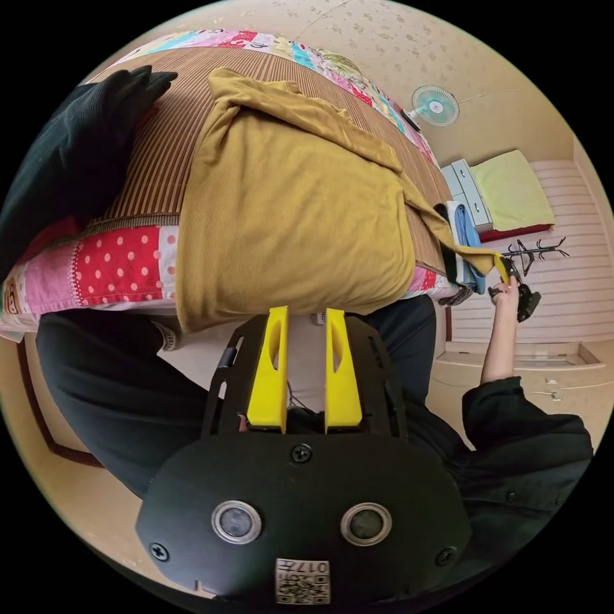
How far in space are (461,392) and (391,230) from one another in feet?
4.29

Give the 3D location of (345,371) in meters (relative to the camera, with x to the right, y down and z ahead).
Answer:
(0.017, 0.027, 0.080)

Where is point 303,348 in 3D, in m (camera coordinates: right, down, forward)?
(-0.023, 0.171, 0.853)

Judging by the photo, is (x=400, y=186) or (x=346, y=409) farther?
(x=400, y=186)

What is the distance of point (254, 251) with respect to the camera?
0.17m

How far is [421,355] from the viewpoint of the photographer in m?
0.36

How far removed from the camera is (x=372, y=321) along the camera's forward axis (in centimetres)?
46.8

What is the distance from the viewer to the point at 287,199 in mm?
189

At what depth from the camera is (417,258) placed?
0.37 metres

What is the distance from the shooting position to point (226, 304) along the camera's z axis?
0.602ft

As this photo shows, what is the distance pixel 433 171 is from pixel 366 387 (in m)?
1.23

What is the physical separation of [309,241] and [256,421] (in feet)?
0.64

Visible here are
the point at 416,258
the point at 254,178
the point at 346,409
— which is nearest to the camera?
the point at 346,409

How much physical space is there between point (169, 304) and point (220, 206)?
0.12 metres

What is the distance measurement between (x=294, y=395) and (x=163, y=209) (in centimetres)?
86.4

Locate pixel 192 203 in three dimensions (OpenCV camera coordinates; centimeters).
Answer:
(-10.7, -10.1, 12.8)

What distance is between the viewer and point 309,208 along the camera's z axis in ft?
0.68

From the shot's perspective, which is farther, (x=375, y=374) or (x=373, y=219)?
(x=373, y=219)

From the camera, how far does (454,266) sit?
51.4 cm

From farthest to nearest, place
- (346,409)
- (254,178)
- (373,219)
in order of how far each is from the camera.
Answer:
(373,219), (254,178), (346,409)

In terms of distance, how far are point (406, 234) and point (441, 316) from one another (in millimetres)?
2369

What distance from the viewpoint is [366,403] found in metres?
0.07
